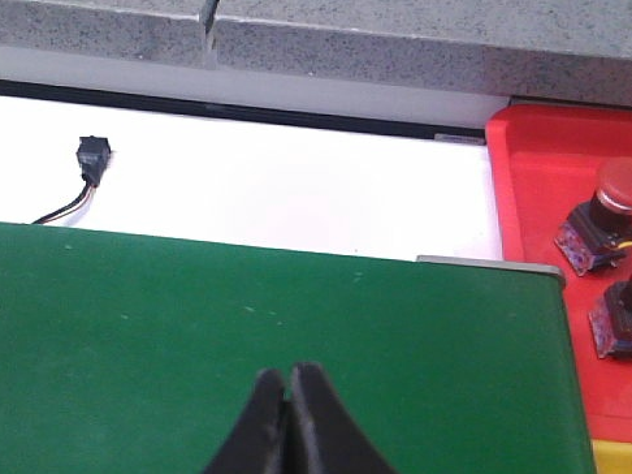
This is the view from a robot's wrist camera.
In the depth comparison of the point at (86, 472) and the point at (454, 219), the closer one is the point at (86, 472).
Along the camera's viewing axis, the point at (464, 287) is 34.1 cm out.
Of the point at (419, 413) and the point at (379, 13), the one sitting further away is the point at (379, 13).
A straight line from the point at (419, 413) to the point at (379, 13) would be 28.1 cm long.
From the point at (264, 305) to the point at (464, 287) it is 10.6 cm.
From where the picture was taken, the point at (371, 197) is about 47.0 cm away.
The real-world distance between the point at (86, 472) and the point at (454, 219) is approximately 29.7 cm.
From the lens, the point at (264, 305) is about 32.6 cm away.
